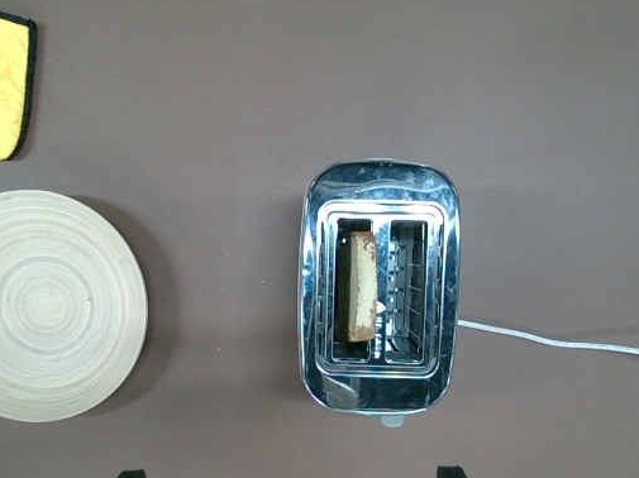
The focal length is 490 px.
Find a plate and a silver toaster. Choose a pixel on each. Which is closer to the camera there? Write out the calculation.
Plate: at (34, 306), depth ≈ 65.2 cm
Silver toaster: at (380, 234), depth ≈ 47.5 cm
Comparison: 47.5 < 65.2
Closer to the camera: silver toaster
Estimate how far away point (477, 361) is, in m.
0.656
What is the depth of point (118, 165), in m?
0.650
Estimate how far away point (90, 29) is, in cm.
63.5
